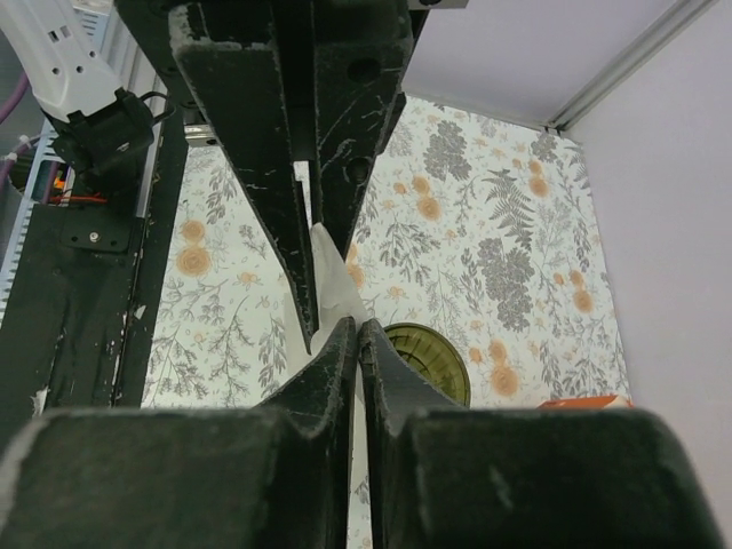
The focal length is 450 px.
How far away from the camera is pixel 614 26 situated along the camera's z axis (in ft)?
2.35

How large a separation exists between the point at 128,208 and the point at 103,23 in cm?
29.3

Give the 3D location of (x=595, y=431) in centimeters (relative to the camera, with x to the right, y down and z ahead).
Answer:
(1.7, 1.2, 3.3)

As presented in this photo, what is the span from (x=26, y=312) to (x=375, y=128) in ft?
1.66

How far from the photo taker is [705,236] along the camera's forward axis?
2.076ft

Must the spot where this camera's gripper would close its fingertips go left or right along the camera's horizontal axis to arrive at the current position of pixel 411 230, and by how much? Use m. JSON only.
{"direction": "right", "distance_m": 0.073}

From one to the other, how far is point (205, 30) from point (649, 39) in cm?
86.9

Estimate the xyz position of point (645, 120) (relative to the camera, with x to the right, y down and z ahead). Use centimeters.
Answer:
(46.9, -25.9, 73.9)

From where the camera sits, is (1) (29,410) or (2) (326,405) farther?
(1) (29,410)

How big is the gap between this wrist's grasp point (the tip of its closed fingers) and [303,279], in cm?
2.5

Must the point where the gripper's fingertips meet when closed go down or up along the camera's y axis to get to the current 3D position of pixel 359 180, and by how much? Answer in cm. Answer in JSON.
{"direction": "up", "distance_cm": 4.6}

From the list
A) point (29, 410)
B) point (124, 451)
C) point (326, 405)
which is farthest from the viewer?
point (29, 410)

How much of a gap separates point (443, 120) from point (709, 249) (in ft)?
1.46

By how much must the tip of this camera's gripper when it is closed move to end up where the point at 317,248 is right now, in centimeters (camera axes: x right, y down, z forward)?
(-1.3, -2.7, 0.0)

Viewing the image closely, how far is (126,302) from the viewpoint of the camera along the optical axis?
50.7 centimetres

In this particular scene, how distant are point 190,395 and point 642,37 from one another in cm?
86.6

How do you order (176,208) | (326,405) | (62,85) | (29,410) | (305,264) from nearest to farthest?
(326,405) → (305,264) → (62,85) → (29,410) → (176,208)

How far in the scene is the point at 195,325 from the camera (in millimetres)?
525

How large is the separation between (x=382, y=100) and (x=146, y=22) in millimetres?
55

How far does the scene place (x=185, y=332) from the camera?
51.9 cm

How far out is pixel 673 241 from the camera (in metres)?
0.68

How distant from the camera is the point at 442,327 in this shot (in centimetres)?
63.4

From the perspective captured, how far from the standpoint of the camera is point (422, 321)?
0.63 metres

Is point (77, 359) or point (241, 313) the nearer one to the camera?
point (77, 359)

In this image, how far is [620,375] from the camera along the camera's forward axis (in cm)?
71.2

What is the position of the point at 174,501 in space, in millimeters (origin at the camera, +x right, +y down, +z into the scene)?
(-13, 15, 30)

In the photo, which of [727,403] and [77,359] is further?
[727,403]
